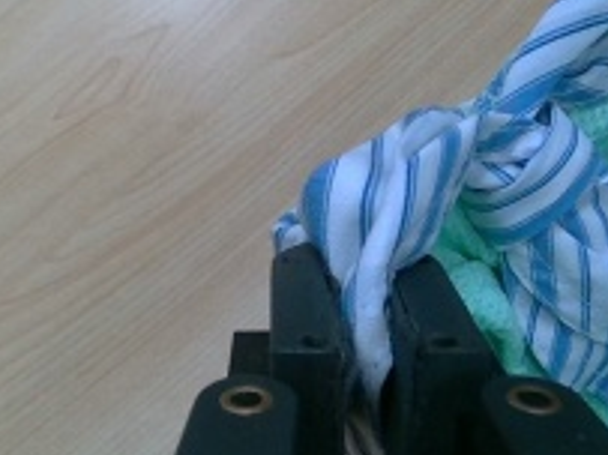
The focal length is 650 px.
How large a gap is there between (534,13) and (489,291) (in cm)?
19.1

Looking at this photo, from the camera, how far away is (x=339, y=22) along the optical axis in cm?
26.5

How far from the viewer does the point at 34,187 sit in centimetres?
23.5

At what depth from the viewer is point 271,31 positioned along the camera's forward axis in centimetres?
26.5

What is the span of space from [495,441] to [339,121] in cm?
18.6

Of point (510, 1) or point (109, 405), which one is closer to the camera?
point (109, 405)

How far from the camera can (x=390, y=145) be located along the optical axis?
0.090 metres

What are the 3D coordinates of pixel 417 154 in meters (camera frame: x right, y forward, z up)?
(0.015, 0.088, 0.010)

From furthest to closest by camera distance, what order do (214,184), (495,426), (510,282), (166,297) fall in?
(214,184) > (166,297) > (510,282) > (495,426)

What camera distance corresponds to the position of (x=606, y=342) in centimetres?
11.7

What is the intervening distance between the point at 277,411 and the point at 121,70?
0.220 metres

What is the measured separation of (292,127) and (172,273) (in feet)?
0.231

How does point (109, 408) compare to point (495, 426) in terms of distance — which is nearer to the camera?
point (495, 426)

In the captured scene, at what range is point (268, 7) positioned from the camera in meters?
0.271

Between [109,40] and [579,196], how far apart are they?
21.9 centimetres

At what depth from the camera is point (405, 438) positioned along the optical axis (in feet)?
0.252

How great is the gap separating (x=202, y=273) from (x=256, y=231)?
2.3cm

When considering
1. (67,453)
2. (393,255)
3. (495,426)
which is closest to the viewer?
(495,426)

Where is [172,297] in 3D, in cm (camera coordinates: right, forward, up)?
(-4.3, 21.0, -2.3)

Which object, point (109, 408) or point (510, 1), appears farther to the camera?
point (510, 1)

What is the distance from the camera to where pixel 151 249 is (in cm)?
21.9

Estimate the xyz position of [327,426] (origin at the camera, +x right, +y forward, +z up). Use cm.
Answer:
(0.3, 7.6, -2.3)

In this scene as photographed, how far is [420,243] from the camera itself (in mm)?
91
